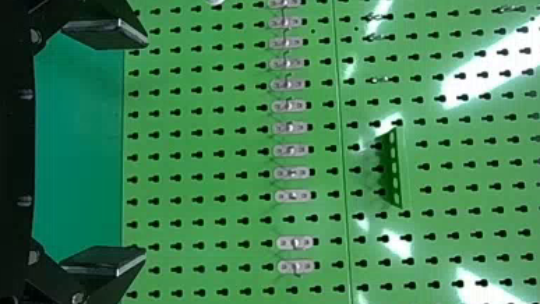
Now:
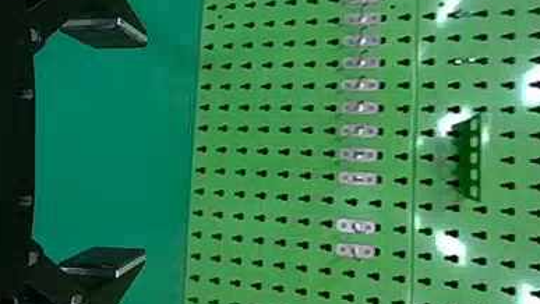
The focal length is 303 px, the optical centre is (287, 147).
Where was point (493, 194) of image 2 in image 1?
[413, 199]
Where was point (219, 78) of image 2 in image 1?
[147, 105]
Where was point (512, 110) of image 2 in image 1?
[423, 122]
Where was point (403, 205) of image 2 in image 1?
[338, 217]
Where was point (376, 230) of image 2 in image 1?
[314, 244]
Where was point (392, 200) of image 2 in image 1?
[327, 213]
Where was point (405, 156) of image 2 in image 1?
[335, 171]
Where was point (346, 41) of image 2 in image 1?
[273, 64]
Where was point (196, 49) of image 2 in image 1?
[119, 76]
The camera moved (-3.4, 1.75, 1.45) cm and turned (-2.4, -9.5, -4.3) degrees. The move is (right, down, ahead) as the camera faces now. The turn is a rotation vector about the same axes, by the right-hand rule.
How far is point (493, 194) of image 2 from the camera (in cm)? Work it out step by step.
Match in image 1: (413, 199)
Lens distortion: small
Without the rotation = (413, 199) rotated by (2.4, 9.5, 4.3) degrees = (471, 202)
Shift in x = 471 - 493 = -22 px
Pixels from centre = 471 - 287 = 184 px
Depth = (focal length × move right - pixels from centre × move ahead) / shift = (303 × (-3.4) - 184 × 1.45) / (-22) = (-1030.2 - 266.8) / (-22) = -1297 / (-22) = 59.0 cm
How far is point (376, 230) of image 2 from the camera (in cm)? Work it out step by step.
Match in image 1: (314, 244)
Lens distortion: small
Without the rotation = (314, 244) rotated by (2.4, 9.5, 4.3) degrees = (358, 236)
Shift in x = 358 - 376 = -18 px
Pixels from centre = 358 - 287 = 71 px
Depth = (focal length × move right - pixels from centre × move ahead) / shift = (303 × (-3.4) - 71 × 1.45) / (-18) = (-1030.2 - 102.95) / (-18) = -1133.15 / (-18) = 63.0 cm
